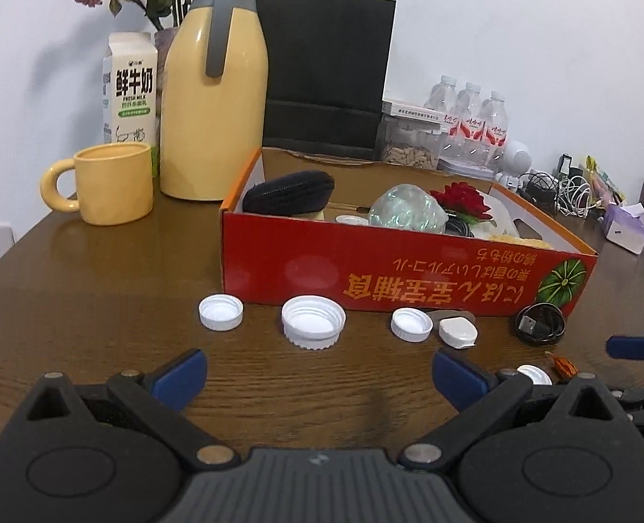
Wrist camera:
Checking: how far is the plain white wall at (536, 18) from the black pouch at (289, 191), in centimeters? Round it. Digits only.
80

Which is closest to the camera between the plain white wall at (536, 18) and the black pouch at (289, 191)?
black pouch

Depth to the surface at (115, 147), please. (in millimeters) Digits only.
373

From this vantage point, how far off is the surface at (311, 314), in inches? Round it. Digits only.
9

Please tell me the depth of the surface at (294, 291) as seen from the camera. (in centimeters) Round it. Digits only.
25

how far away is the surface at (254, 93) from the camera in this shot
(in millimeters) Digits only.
396

